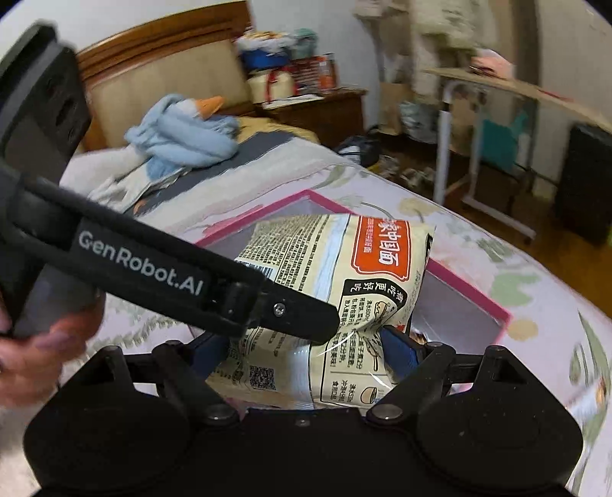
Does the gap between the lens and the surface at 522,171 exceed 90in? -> nope
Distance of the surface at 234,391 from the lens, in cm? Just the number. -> 11.8
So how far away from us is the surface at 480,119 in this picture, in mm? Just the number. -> 861
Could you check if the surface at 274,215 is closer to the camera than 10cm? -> nope
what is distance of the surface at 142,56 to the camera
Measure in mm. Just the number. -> 764
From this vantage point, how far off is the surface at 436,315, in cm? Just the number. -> 26.5
